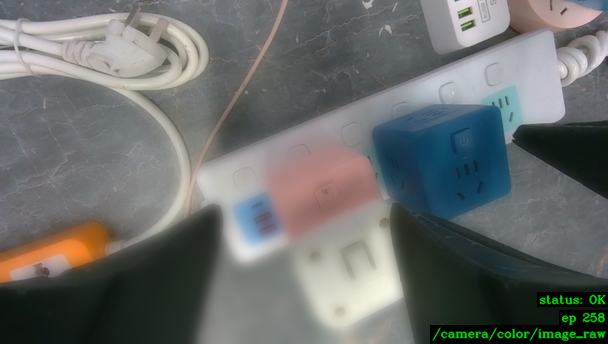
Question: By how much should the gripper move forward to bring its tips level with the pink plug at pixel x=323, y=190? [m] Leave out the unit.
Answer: 0.018

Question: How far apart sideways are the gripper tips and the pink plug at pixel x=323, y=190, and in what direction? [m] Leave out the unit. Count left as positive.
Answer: -0.010

